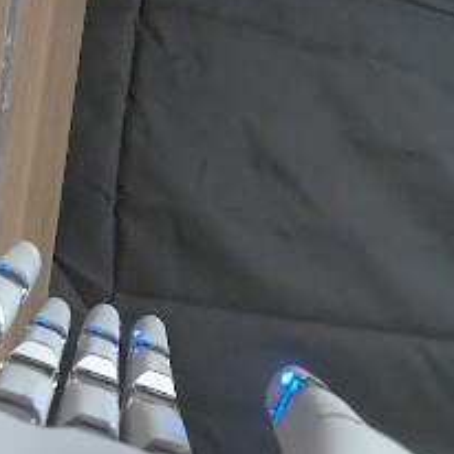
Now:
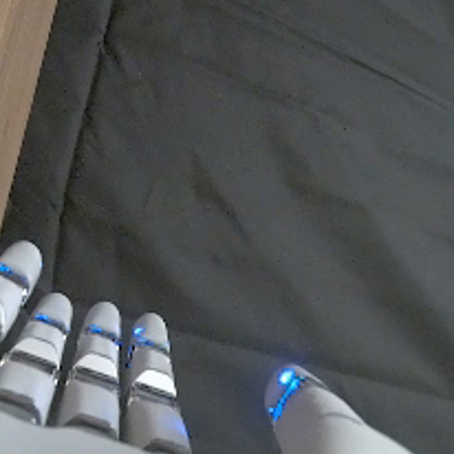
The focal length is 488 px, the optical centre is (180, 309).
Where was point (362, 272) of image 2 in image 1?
[437, 226]
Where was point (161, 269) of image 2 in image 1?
[224, 250]
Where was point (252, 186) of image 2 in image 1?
[310, 149]
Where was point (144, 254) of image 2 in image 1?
[204, 236]
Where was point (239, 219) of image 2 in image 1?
[299, 186]
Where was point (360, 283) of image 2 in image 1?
[436, 238]
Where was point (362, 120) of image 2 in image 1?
[421, 62]
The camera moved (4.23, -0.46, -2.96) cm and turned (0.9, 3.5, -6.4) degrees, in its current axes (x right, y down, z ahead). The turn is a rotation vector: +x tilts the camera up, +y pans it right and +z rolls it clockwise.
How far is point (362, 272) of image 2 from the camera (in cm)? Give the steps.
Same point in image 1: (437, 226)
Lens distortion: small, but non-square pixels can throw off triangulation
Estimated depth ≈ 62.5 cm
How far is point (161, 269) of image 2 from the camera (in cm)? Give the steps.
Same point in image 1: (224, 250)
Lens distortion: small, but non-square pixels can throw off triangulation
Estimated depth ≈ 56.3 cm
